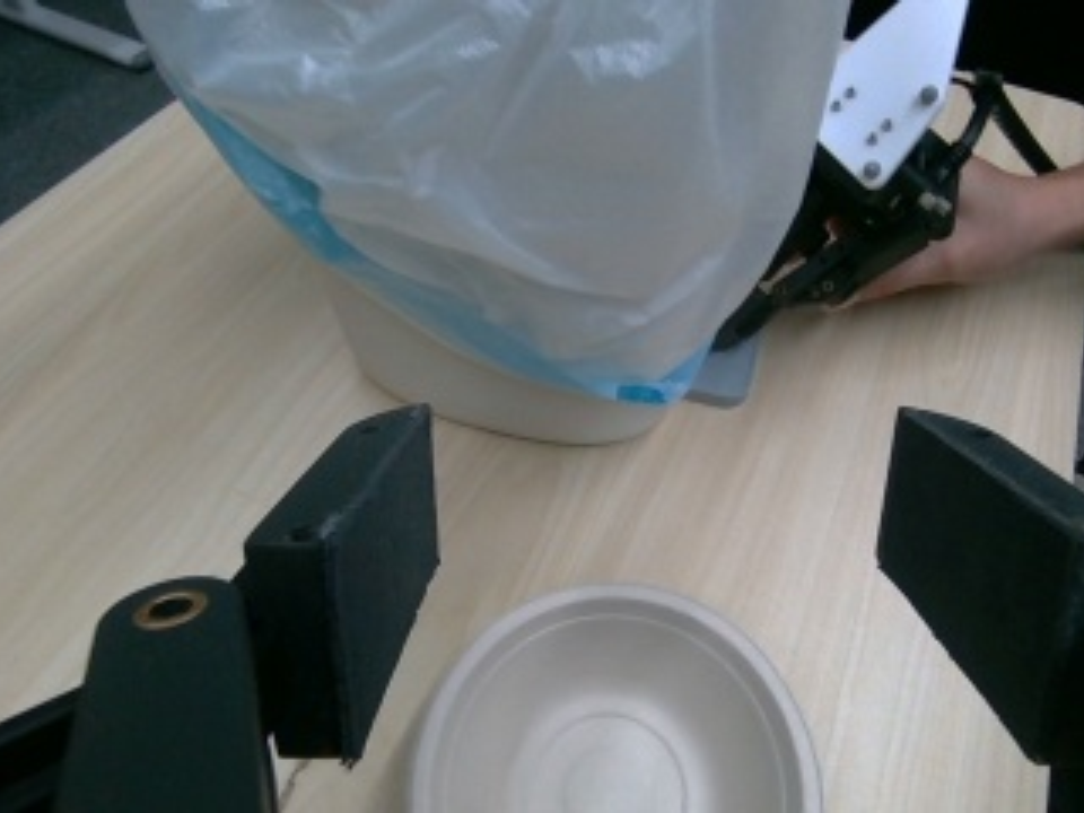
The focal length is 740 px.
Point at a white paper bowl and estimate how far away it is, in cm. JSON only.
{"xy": [614, 709], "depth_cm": 29.2}
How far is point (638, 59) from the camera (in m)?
0.17
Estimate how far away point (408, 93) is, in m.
0.17
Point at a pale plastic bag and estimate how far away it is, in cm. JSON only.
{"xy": [533, 157], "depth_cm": 19.2}
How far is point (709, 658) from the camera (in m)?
0.27
